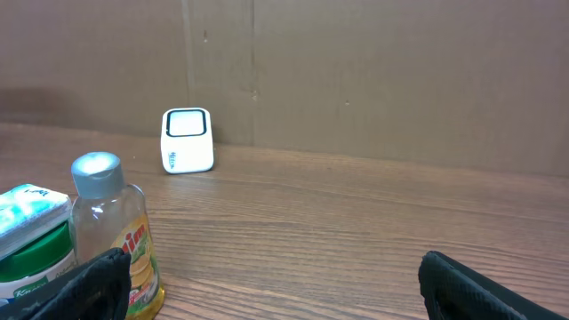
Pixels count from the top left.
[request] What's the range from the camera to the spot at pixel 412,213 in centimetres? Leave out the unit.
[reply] 44.0
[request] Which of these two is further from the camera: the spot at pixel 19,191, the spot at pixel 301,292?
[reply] spot at pixel 301,292
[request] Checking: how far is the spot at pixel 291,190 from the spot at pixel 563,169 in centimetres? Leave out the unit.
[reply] 54.5
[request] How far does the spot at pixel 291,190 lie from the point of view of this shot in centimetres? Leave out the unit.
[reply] 48.9
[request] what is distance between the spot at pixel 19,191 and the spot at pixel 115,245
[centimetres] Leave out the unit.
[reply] 9.0
